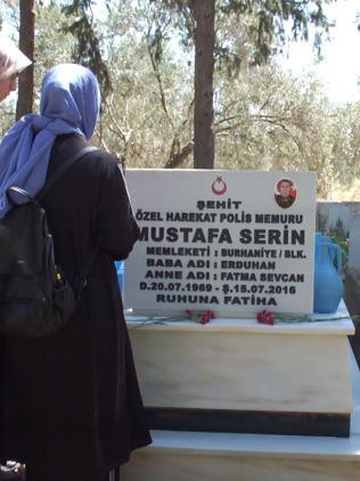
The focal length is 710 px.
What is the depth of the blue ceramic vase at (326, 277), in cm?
315.2
